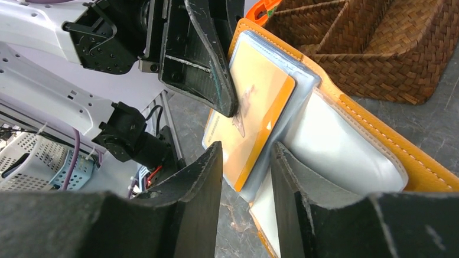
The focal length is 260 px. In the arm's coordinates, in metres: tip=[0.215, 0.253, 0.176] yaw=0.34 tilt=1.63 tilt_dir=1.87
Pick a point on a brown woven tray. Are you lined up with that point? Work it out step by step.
Brown woven tray: pixel (414, 14)
Spot straight below the gripper: (249, 148)
Gap right in the image: about 0.164 m
Gap up in the image: about 0.248 m
Image right, in the arm's axes = (cos(yaw), sin(yaw)) = (cos(0.34), sin(0.34)) = (0.943, 0.333)
Image up, in the arm's axes = (-sin(yaw), cos(yaw)) = (-0.333, 0.943)
Move = gap right * image right + gap up * image up = 0.164 * (0.943, 0.333) + 0.248 * (-0.333, 0.943) = (0.072, 0.288) m
Goal = tip + move = (0.215, 0.253) + (0.072, 0.288) = (0.287, 0.541) m
Length of the move = sqrt(0.072^2 + 0.288^2) = 0.297 m
Lined up (within 0.02 m)? 0.297 >= 0.02, so no
